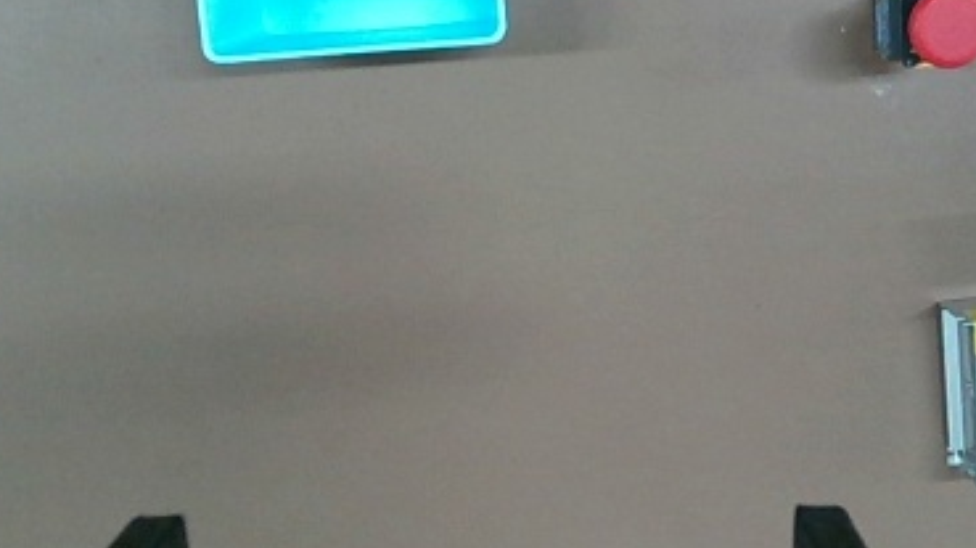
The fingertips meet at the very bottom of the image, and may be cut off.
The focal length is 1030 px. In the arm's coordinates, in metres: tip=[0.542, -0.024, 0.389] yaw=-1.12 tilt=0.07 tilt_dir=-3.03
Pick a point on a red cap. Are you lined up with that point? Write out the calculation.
Red cap: at (950, 27)
Spot straight below the gripper: (559, 147)
Error right in the picture ≈ 0.184 m
Error up in the picture ≈ 0.064 m
Picture right, in the arm's axes = (cos(yaw), sin(yaw)) = (cos(-1.12), sin(-1.12)) = (0.436, -0.900)
Picture up, in the arm's axes = (-sin(yaw), cos(yaw)) = (0.900, 0.436)
Move = error right × picture right + error up × picture up = 0.184 × (0.436, -0.900) + 0.064 × (0.900, 0.436) = (0.138, -0.138) m
New position = tip + move = (0.542, -0.024) + (0.138, -0.138) = (0.680, -0.162) m
Length of the move = √(0.138² + (-0.138)²) = 0.195 m
Lined up (within 0.02 m)? 0.195 ≥ 0.02, so no
